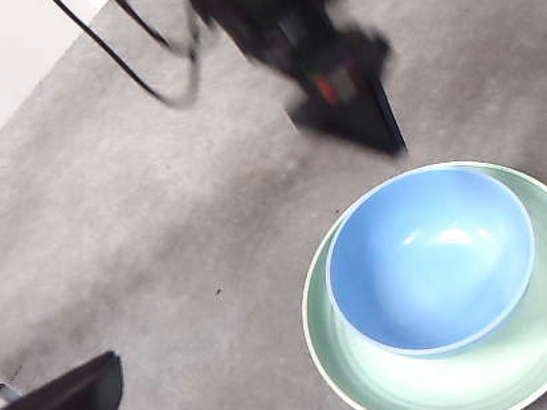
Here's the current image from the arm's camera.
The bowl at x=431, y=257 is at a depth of 43.1 centimeters.
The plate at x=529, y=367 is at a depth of 34.8 centimeters.
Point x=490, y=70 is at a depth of 50.4 centimeters.
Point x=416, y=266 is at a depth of 43.2 centimeters.
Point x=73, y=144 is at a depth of 73.5 centimeters.
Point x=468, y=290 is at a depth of 40.1 centimeters.
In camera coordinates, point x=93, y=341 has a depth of 54.1 centimeters.
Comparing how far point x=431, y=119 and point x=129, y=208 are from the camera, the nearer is point x=431, y=119.
